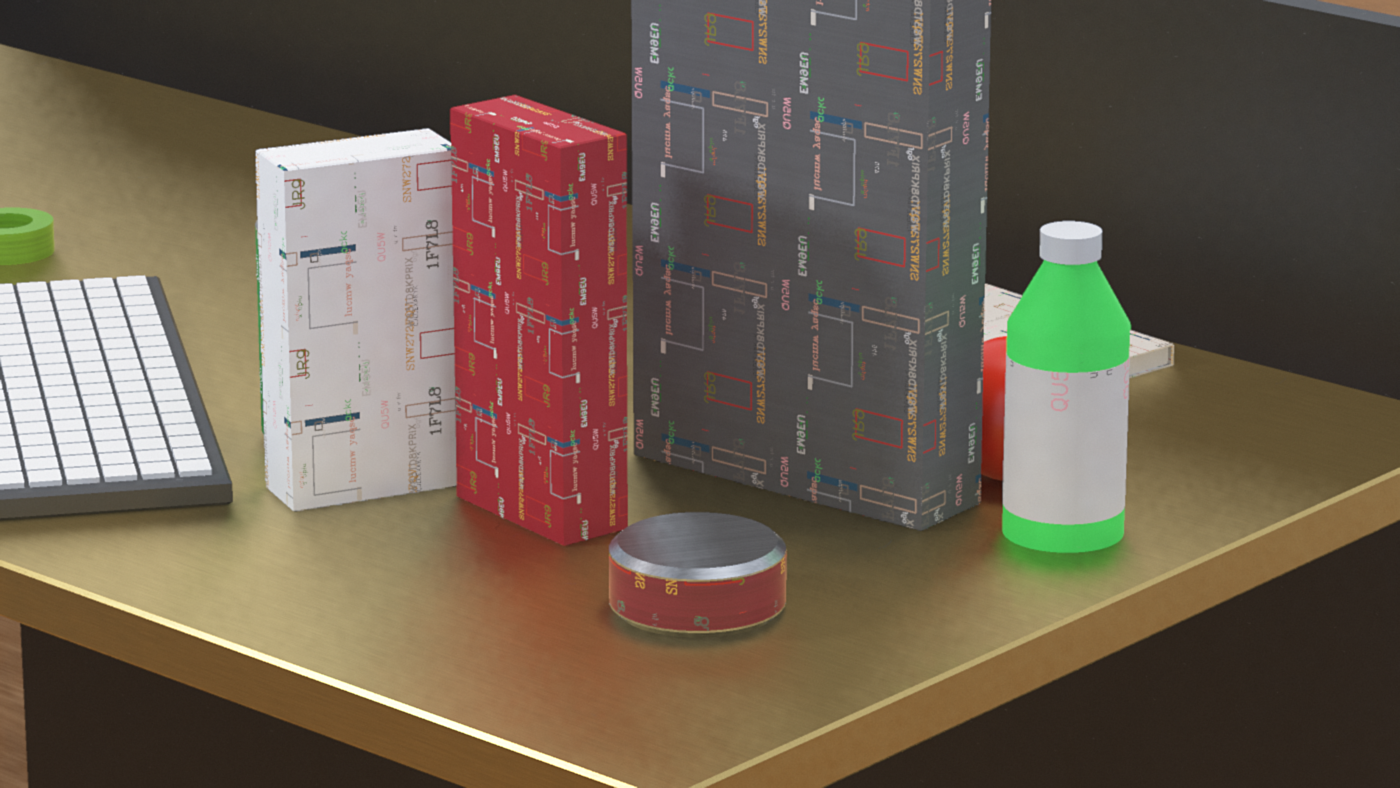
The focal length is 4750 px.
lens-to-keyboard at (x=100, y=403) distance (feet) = 8.3
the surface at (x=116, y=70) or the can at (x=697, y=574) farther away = surface at (x=116, y=70)
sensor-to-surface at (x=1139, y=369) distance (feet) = 8.6
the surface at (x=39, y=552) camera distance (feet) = 7.7
